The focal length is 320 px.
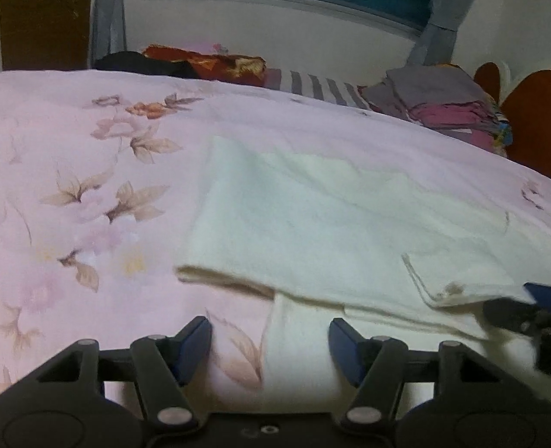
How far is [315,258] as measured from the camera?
0.20 meters

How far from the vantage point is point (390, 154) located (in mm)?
348

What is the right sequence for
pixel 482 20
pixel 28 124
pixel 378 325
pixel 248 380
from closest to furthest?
pixel 248 380
pixel 378 325
pixel 28 124
pixel 482 20

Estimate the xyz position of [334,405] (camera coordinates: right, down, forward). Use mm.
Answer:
(28, 84, 130)

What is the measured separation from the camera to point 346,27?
156.4 cm

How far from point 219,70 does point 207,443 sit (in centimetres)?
125.6

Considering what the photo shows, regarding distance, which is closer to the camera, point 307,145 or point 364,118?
point 307,145

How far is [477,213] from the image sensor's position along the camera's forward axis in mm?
297

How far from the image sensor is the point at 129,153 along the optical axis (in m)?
0.26

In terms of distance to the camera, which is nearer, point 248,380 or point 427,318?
point 248,380

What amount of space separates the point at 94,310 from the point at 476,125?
146.6 cm

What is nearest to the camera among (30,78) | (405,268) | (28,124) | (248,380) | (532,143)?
(248,380)

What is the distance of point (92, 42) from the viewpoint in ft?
4.52

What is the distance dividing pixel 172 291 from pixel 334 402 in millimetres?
101

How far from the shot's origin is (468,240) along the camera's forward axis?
238mm

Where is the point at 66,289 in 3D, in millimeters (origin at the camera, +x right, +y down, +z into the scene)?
(-115, 34, 147)

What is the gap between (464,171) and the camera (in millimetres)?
375

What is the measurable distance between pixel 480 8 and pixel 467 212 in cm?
197.8

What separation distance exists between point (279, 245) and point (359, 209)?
0.09 meters

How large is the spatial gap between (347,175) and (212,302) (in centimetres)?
18.3

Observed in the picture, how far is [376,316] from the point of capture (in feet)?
0.56

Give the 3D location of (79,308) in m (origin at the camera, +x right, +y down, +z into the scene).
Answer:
(-0.103, 0.043, 0.141)

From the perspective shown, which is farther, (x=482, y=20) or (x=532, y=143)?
(x=482, y=20)
